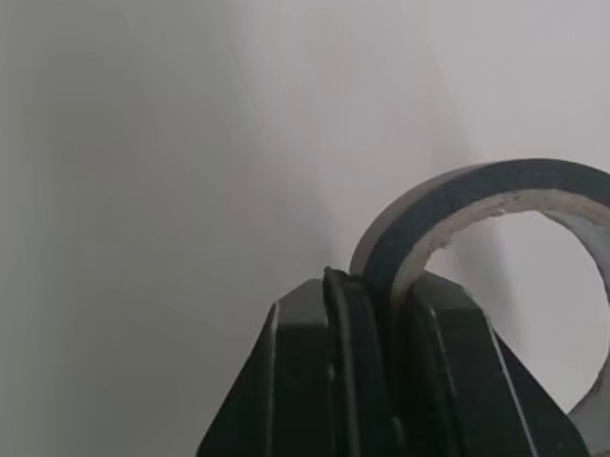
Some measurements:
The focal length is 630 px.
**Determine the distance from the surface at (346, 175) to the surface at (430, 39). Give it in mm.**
39 mm.

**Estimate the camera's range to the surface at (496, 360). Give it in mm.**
70 mm.

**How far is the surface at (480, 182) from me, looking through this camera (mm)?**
87 mm.

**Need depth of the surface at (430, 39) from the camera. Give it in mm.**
147 mm.

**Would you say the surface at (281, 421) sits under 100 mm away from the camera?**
Yes.

